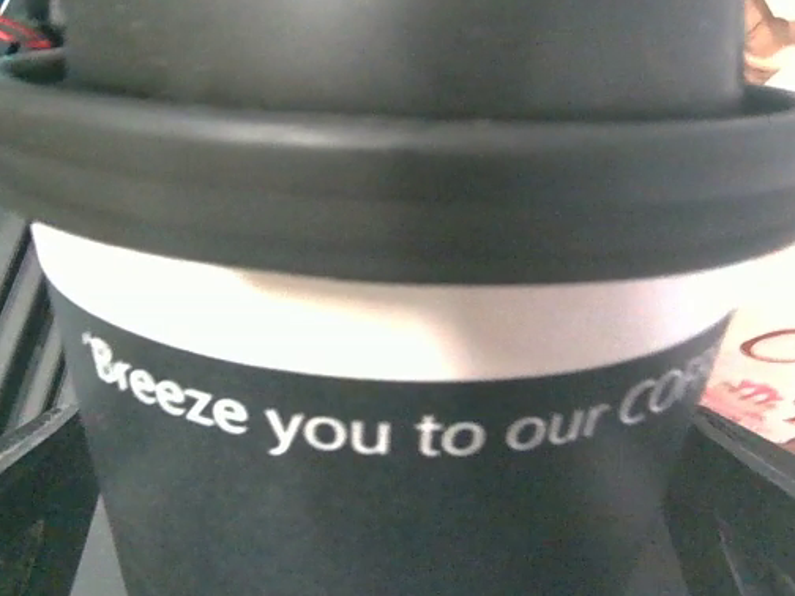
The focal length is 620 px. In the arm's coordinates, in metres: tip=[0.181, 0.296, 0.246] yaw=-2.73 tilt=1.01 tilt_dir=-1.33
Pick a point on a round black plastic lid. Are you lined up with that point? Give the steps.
Round black plastic lid: pixel (385, 199)
Where the gripper would land if lowered straight down: (377, 440)
Offset right in the picture ≈ -0.016 m
Offset up in the picture ≈ 0.001 m
Picture right, in the arm's axes = (cos(yaw), sin(yaw)) = (cos(-2.73), sin(-2.73)) = (-0.916, -0.400)
Picture up, in the arm's axes = (-sin(yaw), cos(yaw)) = (0.400, -0.916)
Move = offset right × picture right + offset up × picture up = -0.016 × (-0.916, -0.400) + 0.001 × (0.400, -0.916) = (0.015, 0.005) m
Target = tip + move = (0.181, 0.296) + (0.015, 0.005) = (0.196, 0.301) m
Distance to move = √(0.015² + 0.005²) = 0.016 m
Lined up (within 0.02 m)? 0.016 < 0.02, so yes
